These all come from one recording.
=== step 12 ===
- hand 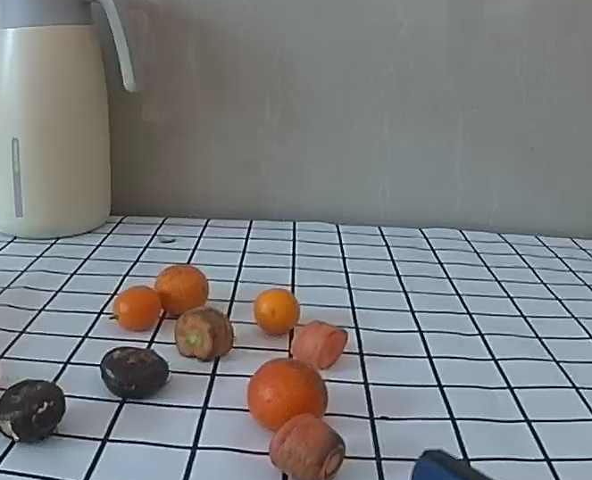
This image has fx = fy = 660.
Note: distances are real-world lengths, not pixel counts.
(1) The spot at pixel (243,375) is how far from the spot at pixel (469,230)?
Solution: 43 cm
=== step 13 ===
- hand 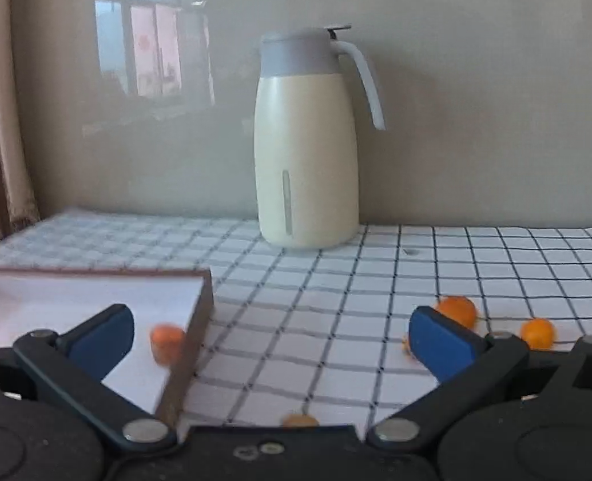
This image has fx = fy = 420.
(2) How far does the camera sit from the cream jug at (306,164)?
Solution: 50 cm
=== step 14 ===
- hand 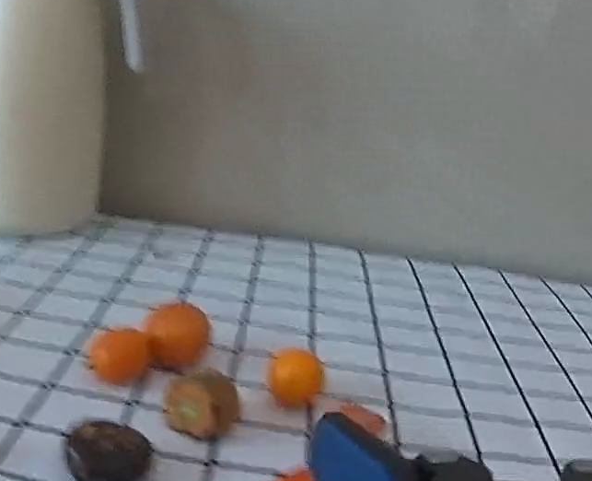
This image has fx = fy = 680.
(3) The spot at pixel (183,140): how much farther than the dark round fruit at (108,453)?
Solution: 37 cm
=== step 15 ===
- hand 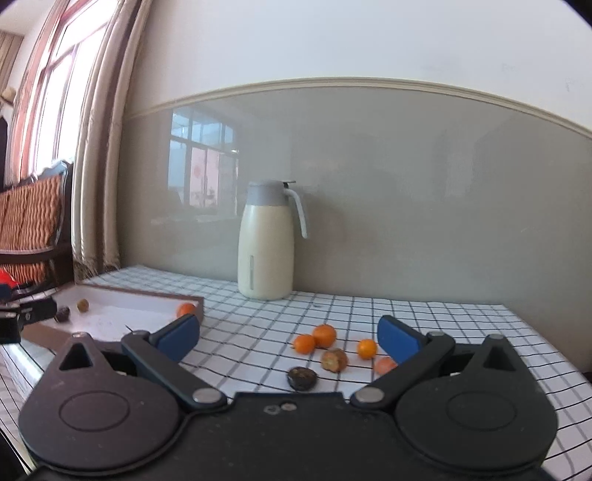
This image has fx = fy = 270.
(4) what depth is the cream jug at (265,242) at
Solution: 62 cm
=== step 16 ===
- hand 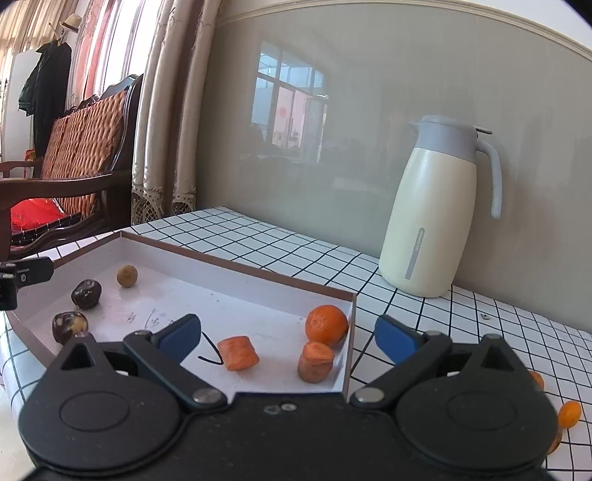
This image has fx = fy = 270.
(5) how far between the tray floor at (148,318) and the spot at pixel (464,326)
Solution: 40 cm
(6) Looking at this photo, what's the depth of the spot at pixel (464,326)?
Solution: 33 cm
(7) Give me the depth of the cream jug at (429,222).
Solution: 36 cm
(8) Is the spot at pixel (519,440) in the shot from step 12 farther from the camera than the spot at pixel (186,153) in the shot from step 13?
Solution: no
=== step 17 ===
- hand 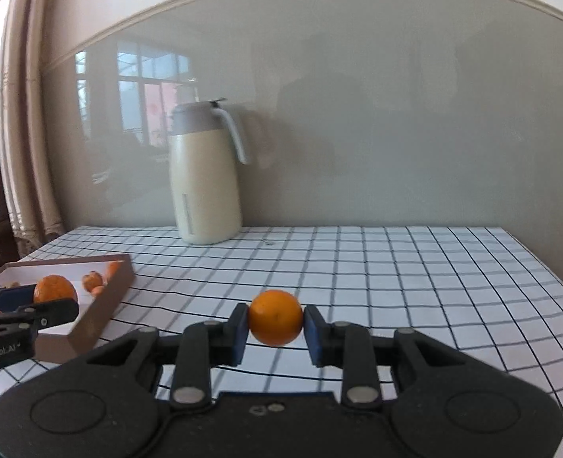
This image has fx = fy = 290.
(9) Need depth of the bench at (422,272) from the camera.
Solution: 41 cm
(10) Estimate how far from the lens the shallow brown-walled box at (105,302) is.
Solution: 34 cm
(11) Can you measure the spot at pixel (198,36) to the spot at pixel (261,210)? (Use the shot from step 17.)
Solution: 43 cm
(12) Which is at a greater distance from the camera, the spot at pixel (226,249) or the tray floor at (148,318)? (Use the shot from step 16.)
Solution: the spot at pixel (226,249)
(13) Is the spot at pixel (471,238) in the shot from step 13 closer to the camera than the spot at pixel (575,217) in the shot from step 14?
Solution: yes
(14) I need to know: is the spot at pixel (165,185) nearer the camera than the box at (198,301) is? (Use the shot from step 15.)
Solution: no
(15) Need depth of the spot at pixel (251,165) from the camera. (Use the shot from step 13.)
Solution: 65 cm
